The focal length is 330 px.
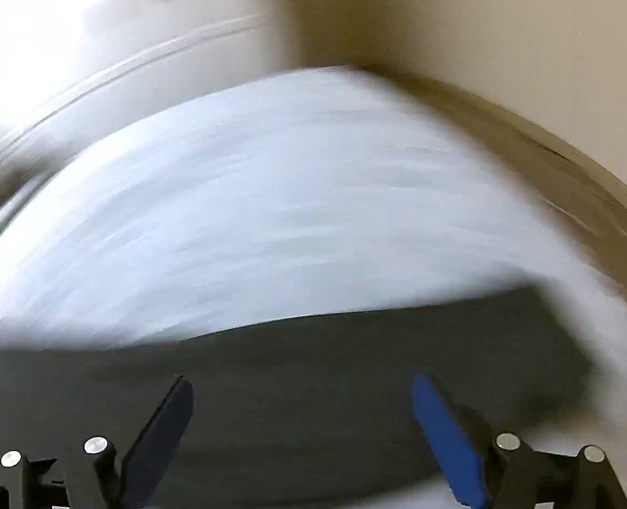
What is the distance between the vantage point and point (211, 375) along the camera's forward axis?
0.21 meters

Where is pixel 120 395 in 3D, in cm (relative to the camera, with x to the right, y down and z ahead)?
(-14.8, 10.6, 20.8)

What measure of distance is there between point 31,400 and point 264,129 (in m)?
0.56

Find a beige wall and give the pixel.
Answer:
(518, 13)

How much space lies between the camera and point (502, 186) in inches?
12.54

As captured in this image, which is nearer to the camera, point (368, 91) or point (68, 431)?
point (68, 431)

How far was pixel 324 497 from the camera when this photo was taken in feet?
0.46

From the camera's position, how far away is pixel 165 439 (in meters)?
0.08

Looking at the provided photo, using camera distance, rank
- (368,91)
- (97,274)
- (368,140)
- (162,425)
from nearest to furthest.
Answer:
(162,425) → (97,274) → (368,140) → (368,91)

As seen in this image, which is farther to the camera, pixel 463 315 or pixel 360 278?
pixel 360 278

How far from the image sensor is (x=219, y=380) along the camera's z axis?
0.21 m

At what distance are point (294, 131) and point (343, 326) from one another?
0.42 meters

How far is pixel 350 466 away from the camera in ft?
0.49

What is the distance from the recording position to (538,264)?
0.747 feet

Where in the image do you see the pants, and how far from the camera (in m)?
(301,382), 0.195 m

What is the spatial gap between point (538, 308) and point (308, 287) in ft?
0.58

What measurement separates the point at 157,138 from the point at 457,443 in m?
0.93

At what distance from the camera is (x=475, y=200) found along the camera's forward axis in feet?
1.00

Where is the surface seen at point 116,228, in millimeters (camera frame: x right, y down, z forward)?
(-292, -45, 435)
